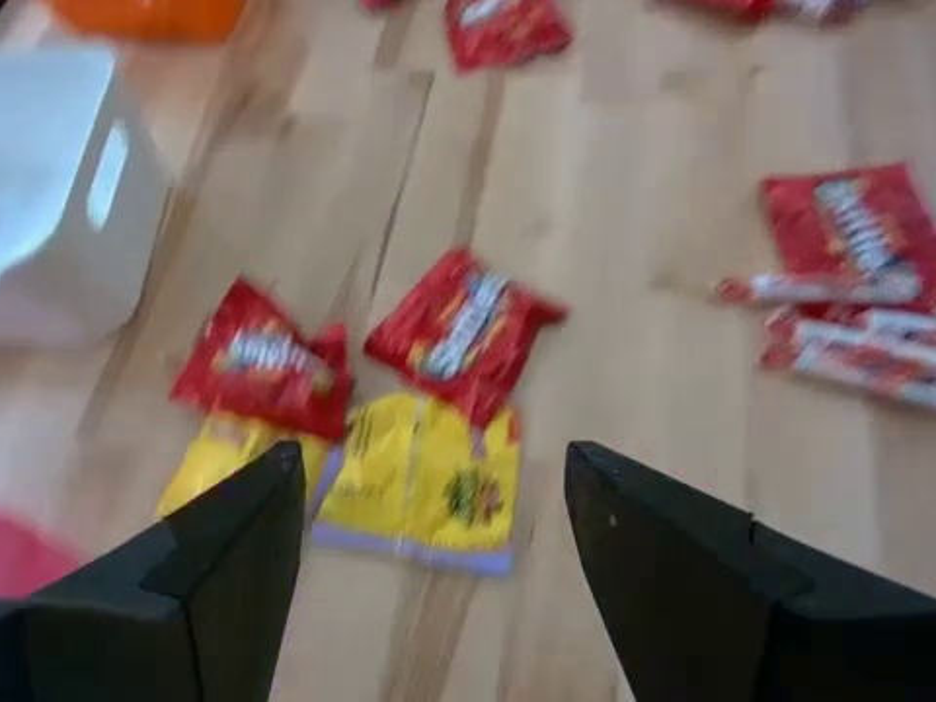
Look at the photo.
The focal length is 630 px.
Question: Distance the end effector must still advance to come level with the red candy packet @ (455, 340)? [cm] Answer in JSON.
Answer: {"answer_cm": 18.4}

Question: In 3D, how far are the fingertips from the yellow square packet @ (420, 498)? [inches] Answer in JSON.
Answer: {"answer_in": 6.3}

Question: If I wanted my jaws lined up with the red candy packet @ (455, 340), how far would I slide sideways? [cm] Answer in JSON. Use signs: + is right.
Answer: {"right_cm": 2.4}

